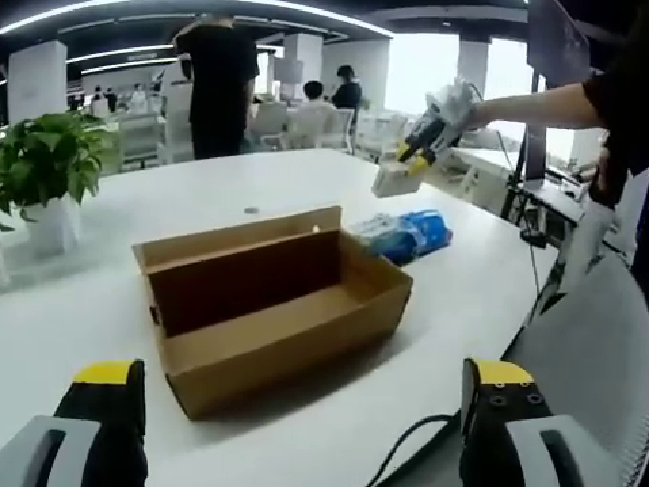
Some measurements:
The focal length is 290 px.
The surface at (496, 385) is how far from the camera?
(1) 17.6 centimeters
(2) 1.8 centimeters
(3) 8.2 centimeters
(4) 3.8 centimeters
3
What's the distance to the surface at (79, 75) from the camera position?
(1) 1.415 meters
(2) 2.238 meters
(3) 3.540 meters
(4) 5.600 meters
3
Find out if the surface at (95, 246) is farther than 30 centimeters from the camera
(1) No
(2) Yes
2
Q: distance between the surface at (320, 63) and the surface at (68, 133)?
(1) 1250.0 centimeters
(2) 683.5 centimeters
2
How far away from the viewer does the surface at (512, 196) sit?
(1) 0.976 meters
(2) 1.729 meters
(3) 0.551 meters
1
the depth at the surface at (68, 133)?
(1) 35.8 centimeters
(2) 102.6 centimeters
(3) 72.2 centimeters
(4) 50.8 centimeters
1
